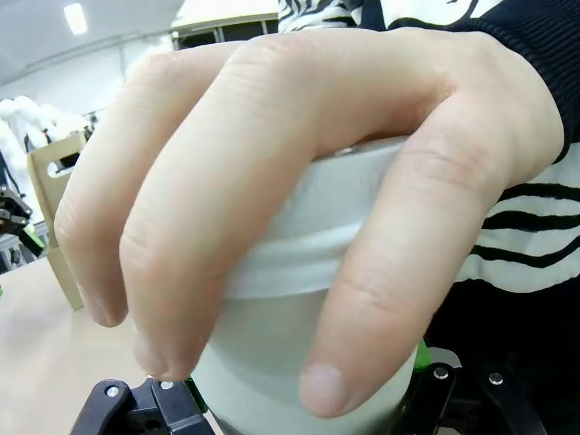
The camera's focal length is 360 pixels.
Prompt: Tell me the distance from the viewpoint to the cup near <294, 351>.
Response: 0.078 m

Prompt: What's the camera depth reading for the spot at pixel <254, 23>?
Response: 6.161 m

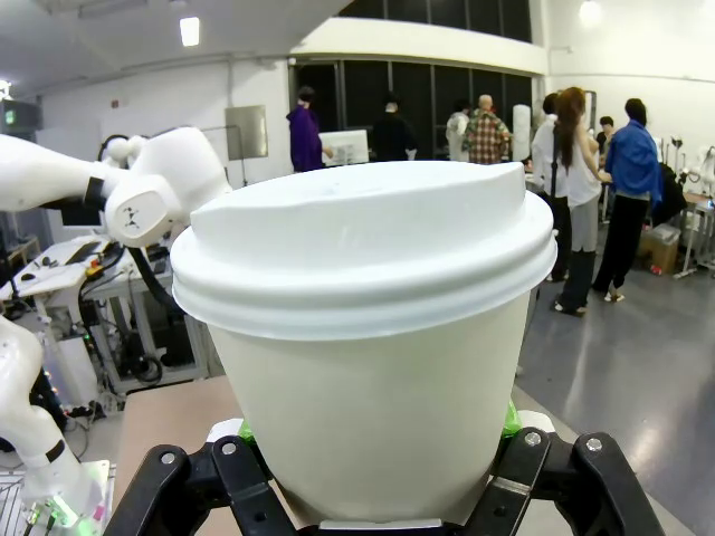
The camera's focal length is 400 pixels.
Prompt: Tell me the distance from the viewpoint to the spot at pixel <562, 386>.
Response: 2.062 m

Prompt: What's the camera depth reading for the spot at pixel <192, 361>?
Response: 2.296 m

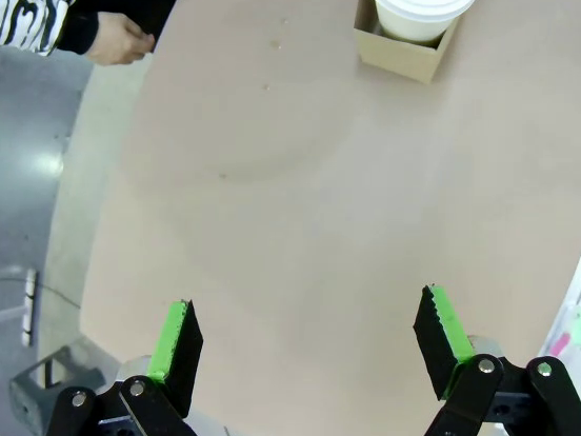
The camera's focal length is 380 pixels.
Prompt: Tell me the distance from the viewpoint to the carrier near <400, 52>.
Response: 0.336 m

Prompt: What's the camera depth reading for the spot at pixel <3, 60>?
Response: 1.832 m

